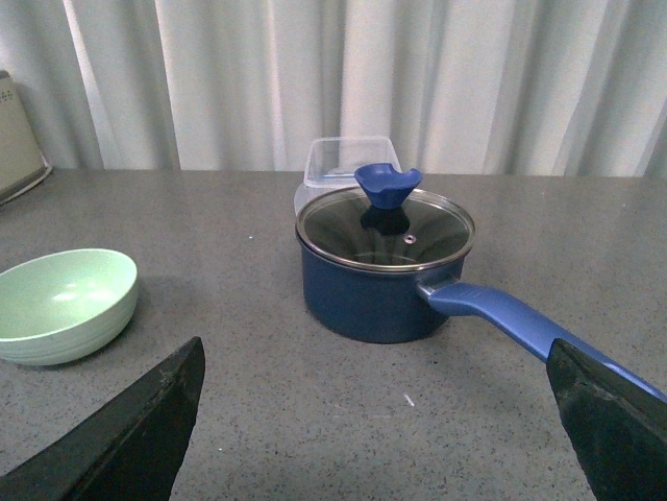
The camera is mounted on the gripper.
From the lens, the green bowl at x=65, y=303 is about forty-one centimetres away.
Along the camera's viewing axis, the long blue handle at x=522, y=325 is twenty-five centimetres out.
As far as I can tell, the spot at pixel x=473, y=104 is sixty-nine centimetres from the camera.
Of the spot at pixel x=463, y=99 and the spot at pixel x=246, y=168, the one farther from the camera is the spot at pixel x=246, y=168.
Checking the spot at pixel x=518, y=167 against the spot at pixel x=98, y=60, the farther from the camera turns out to be the spot at pixel x=518, y=167.
